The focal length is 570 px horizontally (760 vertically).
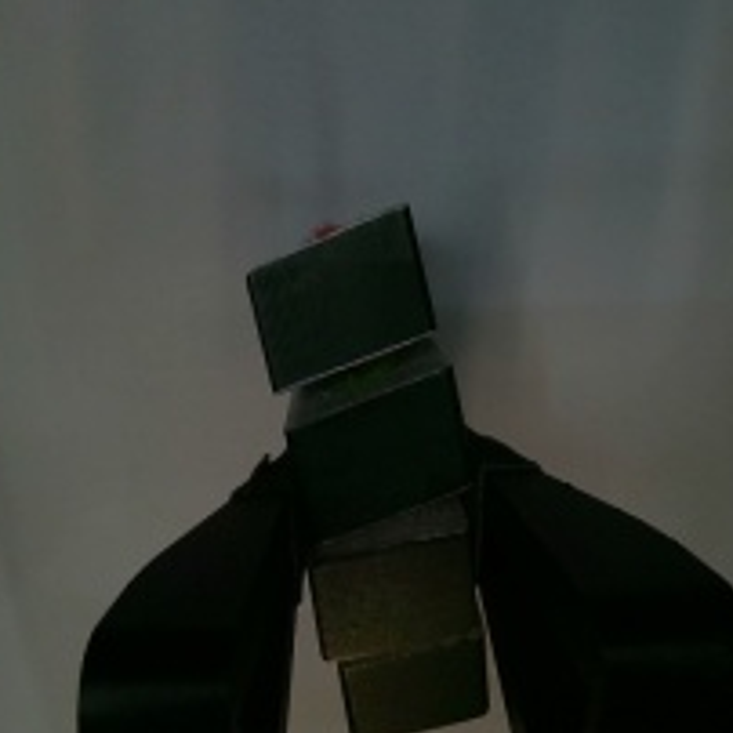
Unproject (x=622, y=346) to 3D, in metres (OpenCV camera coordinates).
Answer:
(0.074, -0.004, 0.166)

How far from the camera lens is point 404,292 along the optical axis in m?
0.115

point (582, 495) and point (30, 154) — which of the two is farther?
point (30, 154)

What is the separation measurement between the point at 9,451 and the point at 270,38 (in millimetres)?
145

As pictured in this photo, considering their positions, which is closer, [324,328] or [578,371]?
[324,328]

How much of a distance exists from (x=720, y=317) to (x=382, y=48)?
11.0cm

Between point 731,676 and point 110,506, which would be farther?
point 110,506

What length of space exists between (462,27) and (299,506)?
10.6cm

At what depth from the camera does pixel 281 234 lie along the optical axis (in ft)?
0.571

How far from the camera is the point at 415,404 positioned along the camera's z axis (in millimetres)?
111

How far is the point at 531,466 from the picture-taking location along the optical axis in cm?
11.6

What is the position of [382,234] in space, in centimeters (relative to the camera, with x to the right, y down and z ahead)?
(0.3, -2.0, 11.4)

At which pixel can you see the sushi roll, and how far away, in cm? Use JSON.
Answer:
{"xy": [346, 306], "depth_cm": 11.6}

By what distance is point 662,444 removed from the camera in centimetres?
17.0

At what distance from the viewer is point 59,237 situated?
0.185 m

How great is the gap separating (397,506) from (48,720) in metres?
0.199

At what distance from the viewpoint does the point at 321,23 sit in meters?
0.160

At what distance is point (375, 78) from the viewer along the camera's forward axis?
161 millimetres
